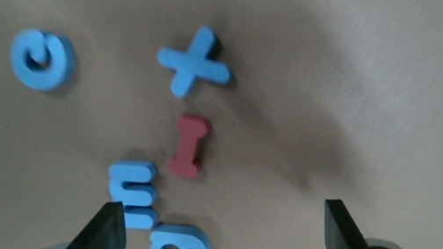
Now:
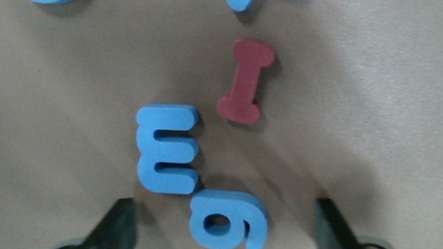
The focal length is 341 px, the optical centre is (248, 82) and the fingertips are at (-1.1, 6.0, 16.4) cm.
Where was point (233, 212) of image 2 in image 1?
[182, 243]
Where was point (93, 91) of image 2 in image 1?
[77, 151]
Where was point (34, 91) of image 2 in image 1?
[35, 151]
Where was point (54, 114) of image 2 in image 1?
[49, 168]
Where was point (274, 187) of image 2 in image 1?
[215, 223]
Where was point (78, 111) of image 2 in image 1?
[67, 165]
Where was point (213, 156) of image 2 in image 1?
[168, 199]
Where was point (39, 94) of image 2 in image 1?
[39, 153]
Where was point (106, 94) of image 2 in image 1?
[87, 153]
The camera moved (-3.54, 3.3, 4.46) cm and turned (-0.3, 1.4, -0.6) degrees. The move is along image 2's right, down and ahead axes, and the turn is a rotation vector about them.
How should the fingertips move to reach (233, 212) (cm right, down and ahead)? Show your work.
Match in image 1: (182, 243)
Lens distortion: small
With the camera's turn undone = (182, 243) rotated by (0.3, -1.4, 0.6) degrees = (172, 241)
Disparity in x = 172 - 233 = -61 px
Pixels from centre = 172 - 248 = -76 px
Depth = (focal length * move right - pixels from centre * move ahead) / disparity = (341 * (-3.54) - (-76) * 4.46) / (-61) = (-1207.14 - (-338.96)) / (-61) = -868.18 / (-61) = 14.2 cm
Right of the camera = (x - centre x) * depth / focal length = (233 - 248) * 14.2 / 341 = -0.6 cm
Down from the camera = (y - centre y) * depth / focal length = (212 - 82) * 14.2 / 341 = 5.4 cm
Offset = (right, down, depth) - fingertips = (-0.6, 5.4, 14.2) - (-1.1, 6.0, 16.4) = (0.5, -0.6, -2.2) cm
Between the fingers? yes
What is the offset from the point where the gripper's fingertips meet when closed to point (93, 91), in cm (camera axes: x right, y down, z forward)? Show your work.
Match in image 1: (77, 151)
Lens distortion: small
With the camera's turn undone = (77, 151) rotated by (0.3, -1.4, 0.6) degrees = (66, 148)
Disparity in y = 148 - 91 = 57 px
Pixels from centre = 148 - 82 = 66 px
Depth = (focal length * move down - pixels from centre * move ahead) / disparity = (341 * 3.3 - 66 * 4.46) / 57 = (1125.3 - 294.36) / 57 = 830.94 / 57 = 14.6 cm
Right of the camera = (x - centre x) * depth / focal length = (93 - 248) * 14.6 / 341 = -6.6 cm
Down from the camera = (y - centre y) * depth / focal length = (91 - 82) * 14.6 / 341 = 0.4 cm
Offset = (right, down, depth) - fingertips = (-6.6, 0.4, 14.6) - (-1.1, 6.0, 16.4) = (-5.5, -5.6, -1.8) cm
Between the fingers? no
